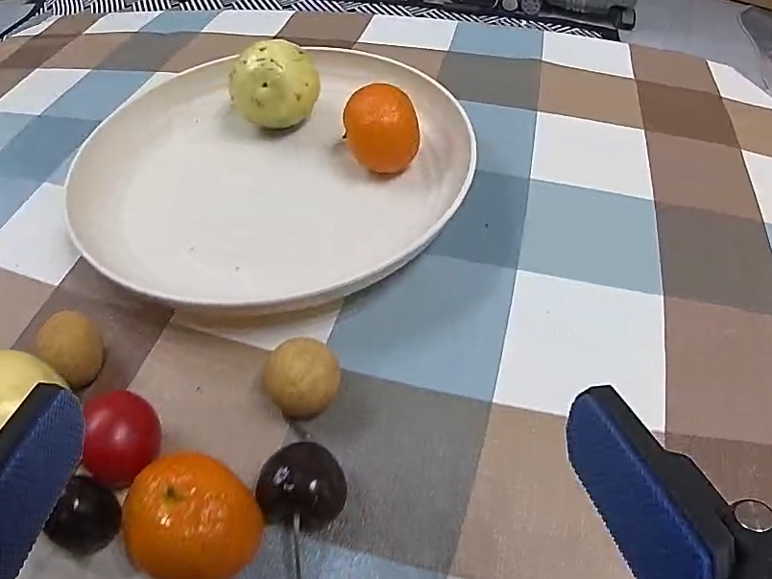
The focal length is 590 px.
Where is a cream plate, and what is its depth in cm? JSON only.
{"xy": [193, 207], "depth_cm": 29.9}
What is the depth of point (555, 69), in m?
0.382
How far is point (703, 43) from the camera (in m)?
1.458
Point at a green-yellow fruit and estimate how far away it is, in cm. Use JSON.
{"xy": [274, 82], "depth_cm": 31.3}
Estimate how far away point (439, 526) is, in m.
0.174
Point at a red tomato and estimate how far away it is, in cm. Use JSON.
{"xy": [118, 420], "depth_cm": 18.4}
